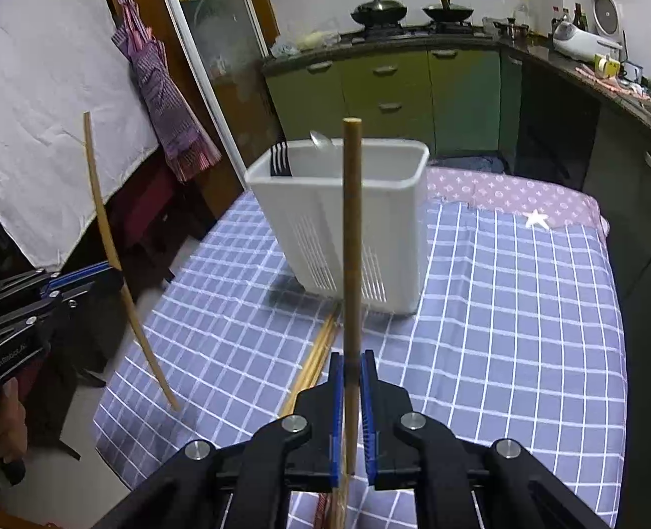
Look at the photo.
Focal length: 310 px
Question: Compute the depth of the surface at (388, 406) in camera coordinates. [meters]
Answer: ~0.086 meters

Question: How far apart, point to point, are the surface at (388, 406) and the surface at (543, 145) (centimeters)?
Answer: ~139.5 centimeters

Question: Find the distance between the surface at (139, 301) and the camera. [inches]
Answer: ~62.4 inches

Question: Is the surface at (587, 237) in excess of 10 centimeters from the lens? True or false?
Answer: true

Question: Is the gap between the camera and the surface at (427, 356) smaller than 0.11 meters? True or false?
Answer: false

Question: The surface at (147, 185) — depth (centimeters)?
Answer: ~123.7 centimeters

